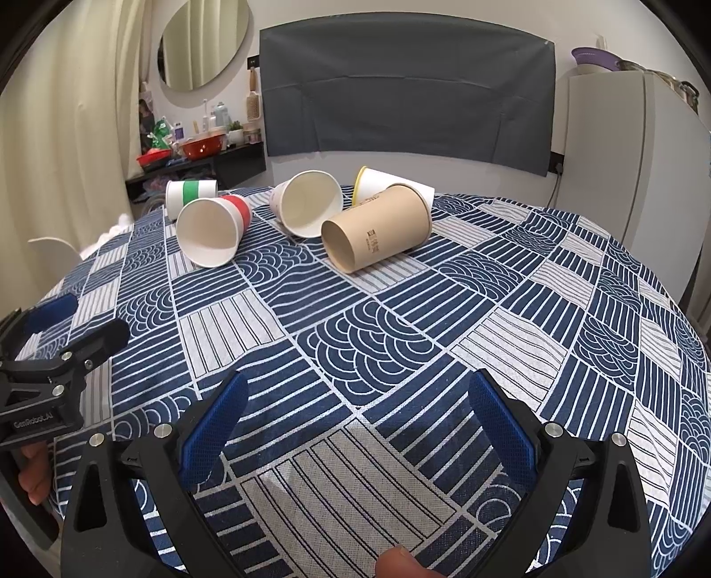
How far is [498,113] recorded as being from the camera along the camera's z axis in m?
0.73

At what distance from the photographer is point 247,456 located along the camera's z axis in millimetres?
113

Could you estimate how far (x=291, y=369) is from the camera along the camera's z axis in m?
0.16

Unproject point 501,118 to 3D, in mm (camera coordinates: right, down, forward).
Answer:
(541, -650, 744)

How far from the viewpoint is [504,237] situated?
1.052ft

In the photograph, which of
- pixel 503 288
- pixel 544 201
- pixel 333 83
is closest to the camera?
pixel 503 288

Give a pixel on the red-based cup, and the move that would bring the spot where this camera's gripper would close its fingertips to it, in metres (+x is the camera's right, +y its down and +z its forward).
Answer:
(212,230), offset (-0.153, -0.106, 0.131)

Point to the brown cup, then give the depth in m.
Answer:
[378, 233], 0.222 m

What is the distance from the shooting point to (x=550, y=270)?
0.25 m

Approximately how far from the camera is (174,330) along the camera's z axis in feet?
0.61

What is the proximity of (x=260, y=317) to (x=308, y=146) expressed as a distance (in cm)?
99.4

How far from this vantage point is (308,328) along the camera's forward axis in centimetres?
19.0

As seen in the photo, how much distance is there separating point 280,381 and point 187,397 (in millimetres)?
62

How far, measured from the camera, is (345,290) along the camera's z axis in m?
0.23

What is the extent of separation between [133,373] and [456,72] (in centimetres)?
113.6

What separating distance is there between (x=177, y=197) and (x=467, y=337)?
46.2 centimetres

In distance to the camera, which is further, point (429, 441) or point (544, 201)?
point (544, 201)

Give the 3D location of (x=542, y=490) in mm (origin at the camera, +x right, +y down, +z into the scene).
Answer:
(44, 45, 40)

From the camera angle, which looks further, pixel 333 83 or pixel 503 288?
pixel 333 83

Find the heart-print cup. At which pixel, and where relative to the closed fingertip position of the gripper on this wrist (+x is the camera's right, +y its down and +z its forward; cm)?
(309, 209), offset (-5.0, -13.1, 15.9)
